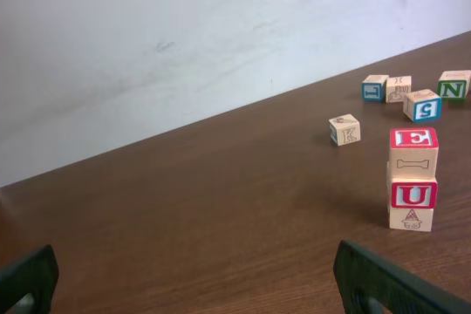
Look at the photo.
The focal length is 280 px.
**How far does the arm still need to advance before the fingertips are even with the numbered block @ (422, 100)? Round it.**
0.29 metres

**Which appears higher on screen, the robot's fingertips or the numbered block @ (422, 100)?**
The numbered block @ (422, 100)

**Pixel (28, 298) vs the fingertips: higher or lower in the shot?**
Lower

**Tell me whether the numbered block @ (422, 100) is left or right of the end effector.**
Right

